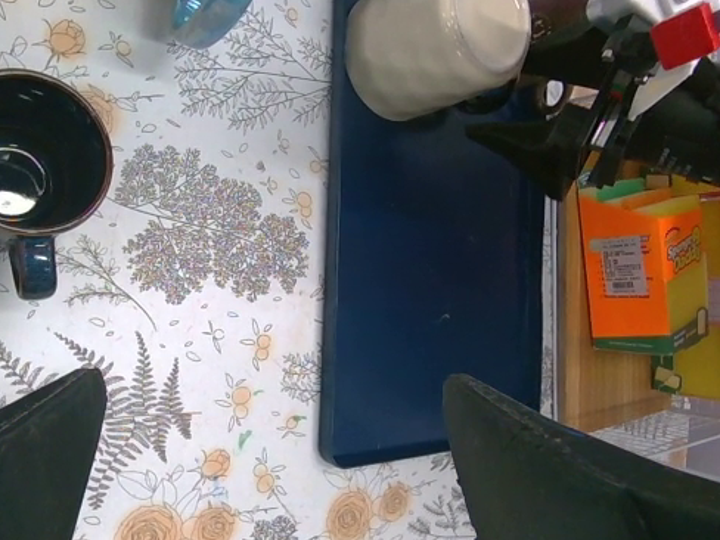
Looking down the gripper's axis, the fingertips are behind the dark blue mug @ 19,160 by 6.2 inches.
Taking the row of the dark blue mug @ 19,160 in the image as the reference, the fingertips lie below it.
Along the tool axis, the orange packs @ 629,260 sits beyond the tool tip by 10.2 inches.
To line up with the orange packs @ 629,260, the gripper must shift right.
